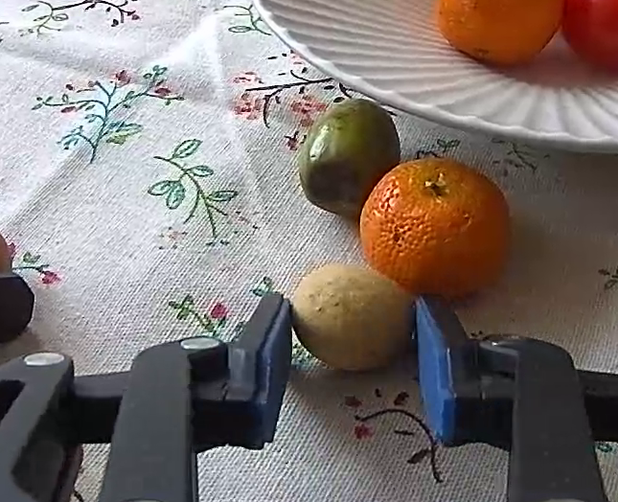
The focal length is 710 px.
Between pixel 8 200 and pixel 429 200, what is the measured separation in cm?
13.2

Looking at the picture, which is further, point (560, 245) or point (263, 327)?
point (560, 245)

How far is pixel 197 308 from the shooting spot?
180 mm

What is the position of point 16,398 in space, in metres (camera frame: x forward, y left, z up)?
(0.080, 0.035, -0.019)

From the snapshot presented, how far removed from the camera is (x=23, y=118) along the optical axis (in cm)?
23.9

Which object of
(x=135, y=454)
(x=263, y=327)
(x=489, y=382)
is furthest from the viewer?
(x=263, y=327)

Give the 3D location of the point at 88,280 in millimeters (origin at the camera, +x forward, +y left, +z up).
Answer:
(188, 60, -9)

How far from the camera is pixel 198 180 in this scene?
8.17 inches

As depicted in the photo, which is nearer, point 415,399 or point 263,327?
point 263,327

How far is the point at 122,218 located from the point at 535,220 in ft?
0.383

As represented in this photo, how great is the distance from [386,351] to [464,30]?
112mm

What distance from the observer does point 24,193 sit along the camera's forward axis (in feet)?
0.699

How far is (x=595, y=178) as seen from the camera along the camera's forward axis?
19.4cm

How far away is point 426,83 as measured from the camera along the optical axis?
0.602ft

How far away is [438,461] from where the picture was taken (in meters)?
0.148

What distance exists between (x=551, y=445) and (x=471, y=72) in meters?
0.158

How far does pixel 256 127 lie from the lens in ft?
0.722

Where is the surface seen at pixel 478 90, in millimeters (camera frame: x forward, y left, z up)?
(189, -47, 44)

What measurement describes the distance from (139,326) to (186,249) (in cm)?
2.6

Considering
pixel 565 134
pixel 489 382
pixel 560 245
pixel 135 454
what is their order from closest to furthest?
1. pixel 135 454
2. pixel 489 382
3. pixel 565 134
4. pixel 560 245

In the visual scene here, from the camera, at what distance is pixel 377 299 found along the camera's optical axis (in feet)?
0.466

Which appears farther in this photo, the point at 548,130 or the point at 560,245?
the point at 560,245

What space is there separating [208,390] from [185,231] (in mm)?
101
